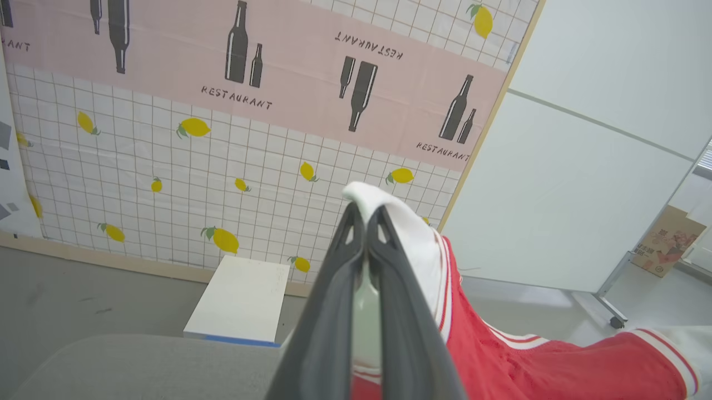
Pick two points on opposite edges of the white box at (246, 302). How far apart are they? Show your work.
Real size ≈ 22.6 cm
Endpoints: (202, 295), (281, 308)
Size in pixels = √((281 − 202)² + (308 − 295)²) = 80 px
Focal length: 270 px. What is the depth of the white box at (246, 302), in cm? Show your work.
Depth = focal length × real size / size in pixels = 270 × 22.6 / 80 = 76.3 cm
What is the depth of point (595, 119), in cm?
101.9
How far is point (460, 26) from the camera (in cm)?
68.2
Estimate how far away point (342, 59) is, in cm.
68.7
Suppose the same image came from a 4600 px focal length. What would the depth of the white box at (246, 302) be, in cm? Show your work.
Depth = focal length × real size / size in pixels = 4600 × 22.6 / 80 = 1299.5 cm
